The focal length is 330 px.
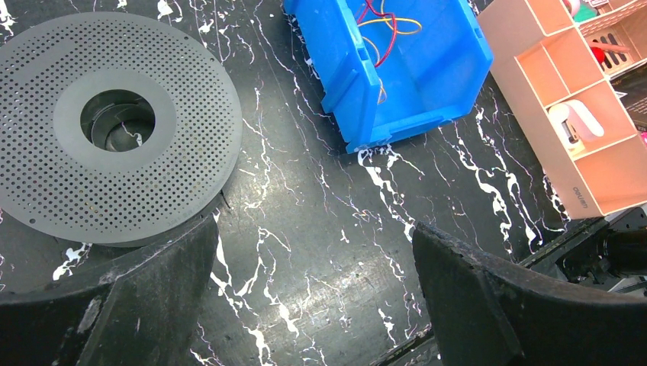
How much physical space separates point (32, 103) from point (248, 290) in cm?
23.8

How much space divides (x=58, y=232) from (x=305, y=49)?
1.036 feet

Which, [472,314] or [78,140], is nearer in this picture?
[472,314]

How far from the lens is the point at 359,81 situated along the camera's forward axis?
0.997 ft

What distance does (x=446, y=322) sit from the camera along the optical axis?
110 mm

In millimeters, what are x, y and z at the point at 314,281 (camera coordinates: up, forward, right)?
(-100, 347, -3)

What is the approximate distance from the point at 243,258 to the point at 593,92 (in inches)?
19.36

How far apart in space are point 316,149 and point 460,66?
0.608 feet

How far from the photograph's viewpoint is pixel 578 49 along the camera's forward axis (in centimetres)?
43.0

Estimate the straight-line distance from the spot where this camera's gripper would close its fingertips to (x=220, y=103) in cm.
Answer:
18.8

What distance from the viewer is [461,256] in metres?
0.100

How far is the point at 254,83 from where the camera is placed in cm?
37.7

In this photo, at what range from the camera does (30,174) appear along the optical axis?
23.9 centimetres

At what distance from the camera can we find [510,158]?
1.515ft

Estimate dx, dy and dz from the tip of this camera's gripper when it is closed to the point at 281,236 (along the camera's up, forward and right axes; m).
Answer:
(-0.035, 0.198, -0.035)

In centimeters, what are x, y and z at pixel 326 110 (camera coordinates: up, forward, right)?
(8.8, 38.7, 1.1)

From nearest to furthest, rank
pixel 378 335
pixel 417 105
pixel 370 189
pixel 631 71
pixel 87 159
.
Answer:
pixel 87 159, pixel 378 335, pixel 370 189, pixel 417 105, pixel 631 71

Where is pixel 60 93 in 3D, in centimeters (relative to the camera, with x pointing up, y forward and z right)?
(7.3, 25.6, -20.2)

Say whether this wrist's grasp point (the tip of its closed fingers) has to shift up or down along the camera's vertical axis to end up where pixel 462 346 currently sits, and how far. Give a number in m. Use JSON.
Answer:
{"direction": "down", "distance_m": 0.030}

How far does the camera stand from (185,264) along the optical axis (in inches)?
4.54

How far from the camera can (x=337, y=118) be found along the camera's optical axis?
15.06 inches

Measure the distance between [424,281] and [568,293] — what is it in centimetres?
6.7

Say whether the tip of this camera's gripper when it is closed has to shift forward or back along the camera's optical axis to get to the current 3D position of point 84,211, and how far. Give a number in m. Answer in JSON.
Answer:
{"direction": "forward", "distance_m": 0.094}

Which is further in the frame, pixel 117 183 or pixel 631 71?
pixel 631 71

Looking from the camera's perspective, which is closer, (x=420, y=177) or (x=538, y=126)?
(x=420, y=177)

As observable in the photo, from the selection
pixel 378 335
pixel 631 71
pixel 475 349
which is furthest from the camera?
pixel 631 71

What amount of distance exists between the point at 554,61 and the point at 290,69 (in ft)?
1.221
